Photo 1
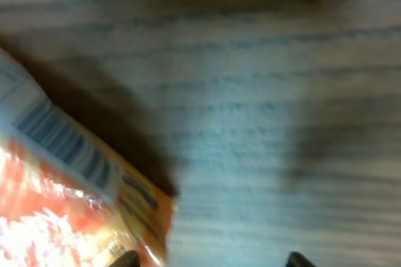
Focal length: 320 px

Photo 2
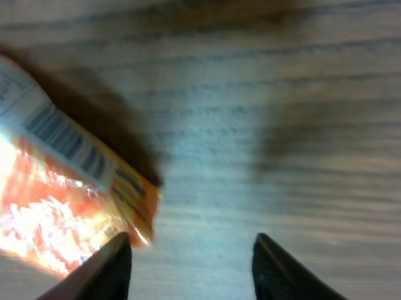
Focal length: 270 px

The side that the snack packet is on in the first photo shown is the left.
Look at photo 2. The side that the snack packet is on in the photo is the left.
